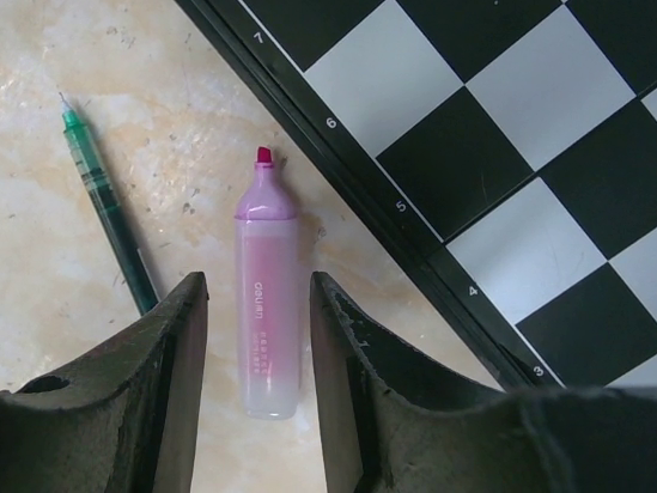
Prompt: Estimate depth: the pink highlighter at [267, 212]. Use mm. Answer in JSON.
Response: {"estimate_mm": 184}

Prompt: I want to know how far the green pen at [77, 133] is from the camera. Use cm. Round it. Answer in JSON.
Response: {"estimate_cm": 19}

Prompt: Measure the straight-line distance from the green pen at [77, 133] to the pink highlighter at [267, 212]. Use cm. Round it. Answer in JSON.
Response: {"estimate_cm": 8}

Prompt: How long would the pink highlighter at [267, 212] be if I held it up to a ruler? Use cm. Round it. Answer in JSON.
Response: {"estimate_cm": 10}

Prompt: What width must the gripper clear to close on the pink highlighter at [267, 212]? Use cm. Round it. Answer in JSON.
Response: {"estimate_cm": 2}

